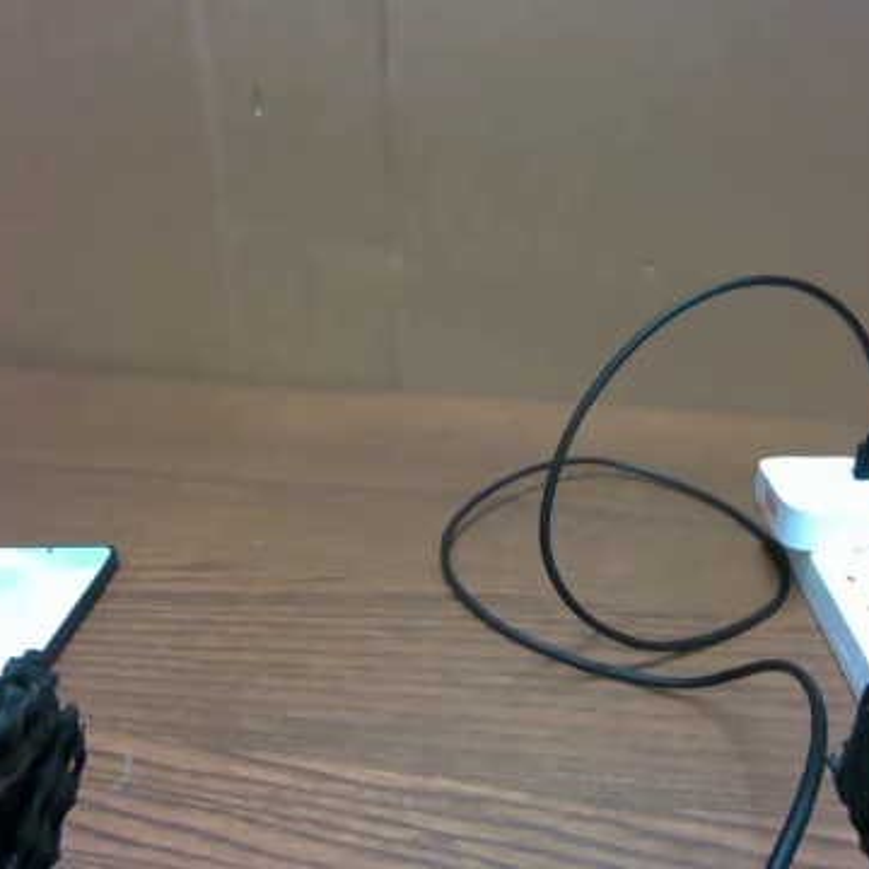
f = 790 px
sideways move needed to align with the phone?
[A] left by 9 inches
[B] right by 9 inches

A

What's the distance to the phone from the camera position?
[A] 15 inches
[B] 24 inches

A

